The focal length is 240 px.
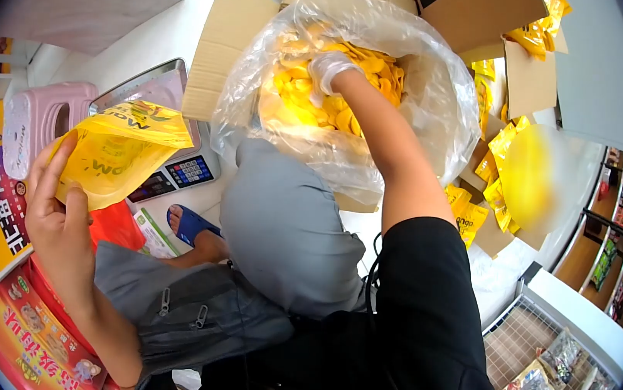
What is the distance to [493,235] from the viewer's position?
728 mm

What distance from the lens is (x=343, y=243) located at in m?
0.302

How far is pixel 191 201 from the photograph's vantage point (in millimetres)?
618

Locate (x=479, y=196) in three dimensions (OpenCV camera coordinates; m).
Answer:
(0.565, 0.007, 0.659)

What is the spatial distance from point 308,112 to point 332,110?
0.056 meters

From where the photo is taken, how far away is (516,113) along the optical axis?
31.4 centimetres

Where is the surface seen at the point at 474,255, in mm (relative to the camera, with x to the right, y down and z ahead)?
(672, 251, 793)

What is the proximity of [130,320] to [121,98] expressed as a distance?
525 millimetres

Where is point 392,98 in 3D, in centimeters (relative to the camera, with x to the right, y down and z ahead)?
(20.8, -24.8, 55.2)

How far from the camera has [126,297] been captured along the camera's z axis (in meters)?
0.257

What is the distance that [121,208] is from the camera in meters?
0.510

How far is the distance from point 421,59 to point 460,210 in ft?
1.752

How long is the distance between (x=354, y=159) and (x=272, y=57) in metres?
0.268

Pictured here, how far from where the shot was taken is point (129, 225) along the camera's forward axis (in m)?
0.532

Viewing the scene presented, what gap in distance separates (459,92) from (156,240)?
32.70 inches

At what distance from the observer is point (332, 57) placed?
0.424 metres

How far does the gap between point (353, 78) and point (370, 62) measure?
228 mm

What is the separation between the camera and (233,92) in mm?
352
